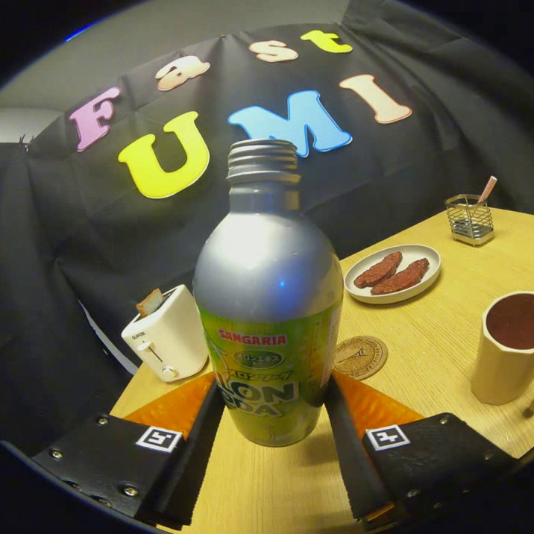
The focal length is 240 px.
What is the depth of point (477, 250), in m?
0.38
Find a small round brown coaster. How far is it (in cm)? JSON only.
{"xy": [362, 351], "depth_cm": 31.5}
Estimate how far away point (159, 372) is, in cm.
42.2
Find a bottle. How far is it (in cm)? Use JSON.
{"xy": [266, 280], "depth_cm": 8.0}
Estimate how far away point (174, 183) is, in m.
0.67
